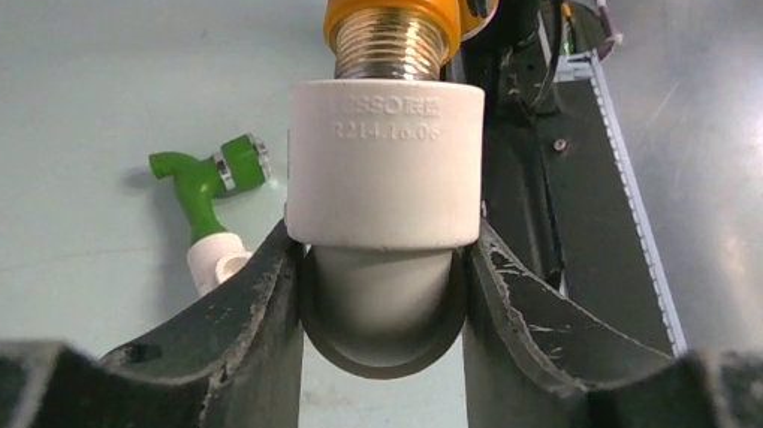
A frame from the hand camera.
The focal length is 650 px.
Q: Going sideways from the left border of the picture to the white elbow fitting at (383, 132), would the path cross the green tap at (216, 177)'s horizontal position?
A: yes
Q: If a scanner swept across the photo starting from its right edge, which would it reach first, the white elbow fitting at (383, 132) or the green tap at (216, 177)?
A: the white elbow fitting
